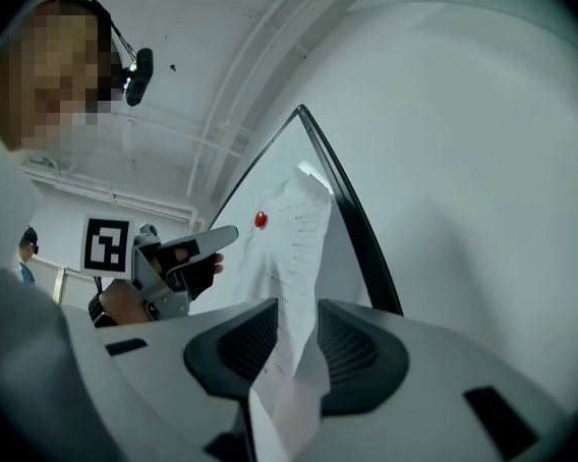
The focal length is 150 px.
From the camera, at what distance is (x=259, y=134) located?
5.078 feet

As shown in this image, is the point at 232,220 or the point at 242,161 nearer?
the point at 232,220

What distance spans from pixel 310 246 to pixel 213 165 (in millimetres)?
2371

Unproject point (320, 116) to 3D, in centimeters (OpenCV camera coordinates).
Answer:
(17.6, -65.6, 74.6)

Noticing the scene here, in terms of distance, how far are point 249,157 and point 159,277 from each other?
179.4cm

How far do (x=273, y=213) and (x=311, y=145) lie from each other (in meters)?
0.116

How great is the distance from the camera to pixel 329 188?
0.157m

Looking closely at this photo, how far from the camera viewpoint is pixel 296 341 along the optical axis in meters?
0.133

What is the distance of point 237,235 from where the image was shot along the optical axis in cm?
21.3

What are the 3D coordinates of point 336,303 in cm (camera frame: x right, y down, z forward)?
(3.2, 5.0, 9.7)

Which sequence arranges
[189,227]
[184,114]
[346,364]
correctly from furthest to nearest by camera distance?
[189,227], [184,114], [346,364]

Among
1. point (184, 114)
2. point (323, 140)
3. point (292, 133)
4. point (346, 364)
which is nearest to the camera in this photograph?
point (346, 364)

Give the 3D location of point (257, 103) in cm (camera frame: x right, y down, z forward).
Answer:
(-38.2, -153.3, 150.6)

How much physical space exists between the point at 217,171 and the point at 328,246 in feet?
8.026

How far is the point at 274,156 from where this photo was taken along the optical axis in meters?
0.289

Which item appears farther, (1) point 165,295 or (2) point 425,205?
(2) point 425,205

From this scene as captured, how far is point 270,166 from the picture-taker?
11.43 inches

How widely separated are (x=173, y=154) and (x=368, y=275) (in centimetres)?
288.9

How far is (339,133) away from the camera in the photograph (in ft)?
2.003

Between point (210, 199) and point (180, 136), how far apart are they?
115.0 centimetres

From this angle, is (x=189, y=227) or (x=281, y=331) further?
(x=189, y=227)

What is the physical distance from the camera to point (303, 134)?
0.737 ft

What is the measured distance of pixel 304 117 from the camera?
0.765 feet
